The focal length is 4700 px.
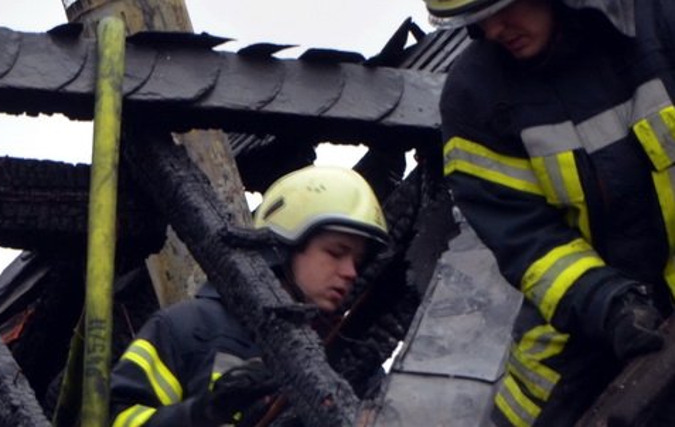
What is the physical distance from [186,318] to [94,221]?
0.54 meters

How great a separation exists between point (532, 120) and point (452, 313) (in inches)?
81.1

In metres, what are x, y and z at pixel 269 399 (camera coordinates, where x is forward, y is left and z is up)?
(14.77, 0.21, -0.58)

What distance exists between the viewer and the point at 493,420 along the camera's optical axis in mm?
12984

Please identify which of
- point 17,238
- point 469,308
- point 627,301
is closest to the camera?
point 627,301

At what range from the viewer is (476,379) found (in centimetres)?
1347

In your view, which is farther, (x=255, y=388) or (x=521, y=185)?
(x=255, y=388)

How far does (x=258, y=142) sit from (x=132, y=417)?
159 inches

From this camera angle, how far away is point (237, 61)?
1669 cm

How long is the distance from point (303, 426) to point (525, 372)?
2171 mm

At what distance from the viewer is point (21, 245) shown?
56.1 feet

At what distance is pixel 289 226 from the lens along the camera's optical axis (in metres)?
15.6

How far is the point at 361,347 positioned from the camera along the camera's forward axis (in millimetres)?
16466

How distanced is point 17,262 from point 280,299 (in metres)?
5.67

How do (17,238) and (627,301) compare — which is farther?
(17,238)

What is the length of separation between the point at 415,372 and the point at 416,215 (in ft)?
10.1

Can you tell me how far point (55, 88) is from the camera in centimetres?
1601

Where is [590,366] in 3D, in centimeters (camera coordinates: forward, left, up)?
(1238, -67, -40)

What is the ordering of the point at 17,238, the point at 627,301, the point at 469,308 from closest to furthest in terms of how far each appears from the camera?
the point at 627,301 → the point at 469,308 → the point at 17,238

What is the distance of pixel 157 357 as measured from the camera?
14.8 meters

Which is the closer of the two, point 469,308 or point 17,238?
point 469,308

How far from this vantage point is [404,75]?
17206 mm

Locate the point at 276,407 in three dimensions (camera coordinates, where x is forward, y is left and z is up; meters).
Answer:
(14.73, 0.19, -0.61)
